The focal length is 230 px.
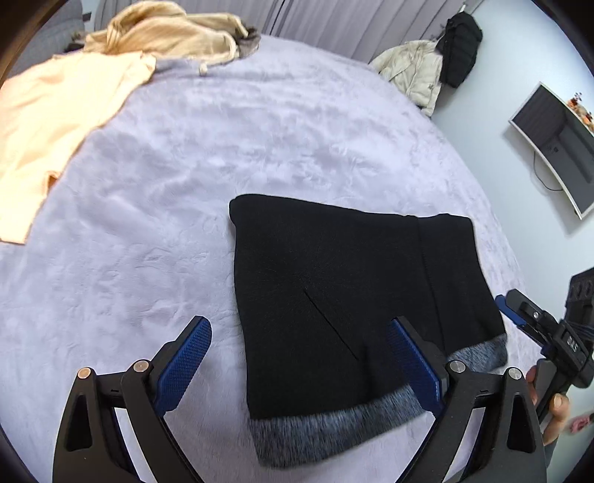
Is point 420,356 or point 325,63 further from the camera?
point 325,63

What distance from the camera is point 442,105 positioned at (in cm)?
127.1

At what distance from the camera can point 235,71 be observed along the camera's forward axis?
16.62 inches

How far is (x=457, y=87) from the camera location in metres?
1.088

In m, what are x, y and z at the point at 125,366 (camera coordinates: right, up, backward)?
(-0.135, -0.089, -0.128)

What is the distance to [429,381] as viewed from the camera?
0.210 ft

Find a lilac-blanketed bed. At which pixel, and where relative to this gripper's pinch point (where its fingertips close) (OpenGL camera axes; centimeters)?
(260, 149), offset (-5.0, 18.1, -16.5)

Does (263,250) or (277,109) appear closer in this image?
(263,250)

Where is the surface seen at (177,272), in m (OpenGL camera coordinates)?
(-0.105, -0.016, -0.184)

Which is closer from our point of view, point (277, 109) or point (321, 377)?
point (321, 377)

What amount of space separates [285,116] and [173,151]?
0.663 ft

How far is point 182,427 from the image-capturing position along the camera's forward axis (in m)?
0.121

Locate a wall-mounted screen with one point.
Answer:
(553,145)

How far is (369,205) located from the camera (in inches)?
12.33

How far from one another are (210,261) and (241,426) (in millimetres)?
146

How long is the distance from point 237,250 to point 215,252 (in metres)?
0.031

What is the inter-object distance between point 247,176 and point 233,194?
33 millimetres

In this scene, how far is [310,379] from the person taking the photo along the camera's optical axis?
15.2cm

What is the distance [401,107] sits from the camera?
2.305ft
